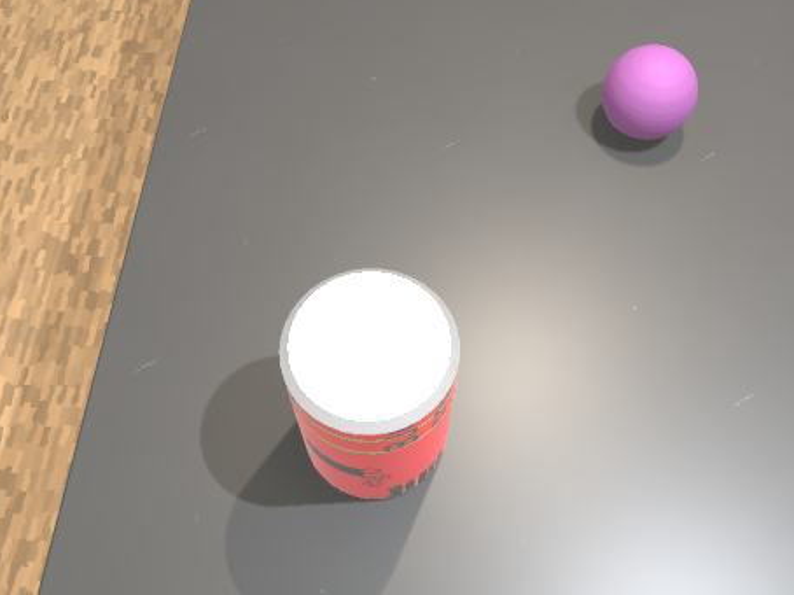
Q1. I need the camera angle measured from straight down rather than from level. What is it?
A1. 27°

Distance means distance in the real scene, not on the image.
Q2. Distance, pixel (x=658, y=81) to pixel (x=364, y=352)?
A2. 0.261 m

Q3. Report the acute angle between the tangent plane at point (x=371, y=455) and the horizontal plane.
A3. 90°

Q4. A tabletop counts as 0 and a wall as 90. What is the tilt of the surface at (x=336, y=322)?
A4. 0°

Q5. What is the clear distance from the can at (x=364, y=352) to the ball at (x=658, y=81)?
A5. 0.198 m

